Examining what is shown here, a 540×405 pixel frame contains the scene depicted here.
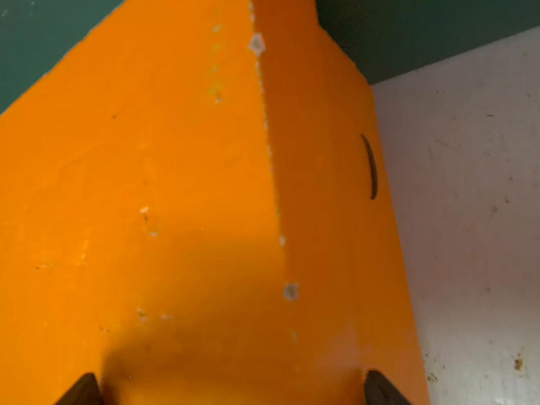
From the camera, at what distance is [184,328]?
3.18 inches

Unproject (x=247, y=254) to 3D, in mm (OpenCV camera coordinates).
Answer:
(-5, 10, 74)

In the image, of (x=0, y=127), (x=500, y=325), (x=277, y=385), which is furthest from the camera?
(x=500, y=325)

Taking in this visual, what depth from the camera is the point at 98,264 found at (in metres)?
0.097

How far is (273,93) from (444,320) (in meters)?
0.157

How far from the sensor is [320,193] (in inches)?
3.48

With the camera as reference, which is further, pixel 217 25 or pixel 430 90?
pixel 430 90

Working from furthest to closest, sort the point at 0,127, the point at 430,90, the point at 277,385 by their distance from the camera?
the point at 430,90 → the point at 0,127 → the point at 277,385

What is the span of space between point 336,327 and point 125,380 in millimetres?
58

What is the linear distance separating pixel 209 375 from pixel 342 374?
0.103 feet

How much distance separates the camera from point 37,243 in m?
0.114

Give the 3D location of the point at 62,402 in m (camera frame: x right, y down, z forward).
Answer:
(-0.051, 0.045, 0.077)

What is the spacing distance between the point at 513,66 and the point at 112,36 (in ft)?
0.599

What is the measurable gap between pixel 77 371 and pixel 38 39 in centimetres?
16.7

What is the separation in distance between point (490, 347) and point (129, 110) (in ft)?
0.612

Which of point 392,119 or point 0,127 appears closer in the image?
point 0,127

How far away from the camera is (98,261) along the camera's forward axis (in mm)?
97

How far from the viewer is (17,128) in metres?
0.126

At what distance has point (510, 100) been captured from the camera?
6.94 inches

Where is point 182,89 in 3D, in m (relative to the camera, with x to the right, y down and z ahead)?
(-0.023, -0.027, 0.084)

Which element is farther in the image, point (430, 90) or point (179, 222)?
point (430, 90)

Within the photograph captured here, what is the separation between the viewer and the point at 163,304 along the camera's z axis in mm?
84

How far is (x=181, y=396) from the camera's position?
80 mm
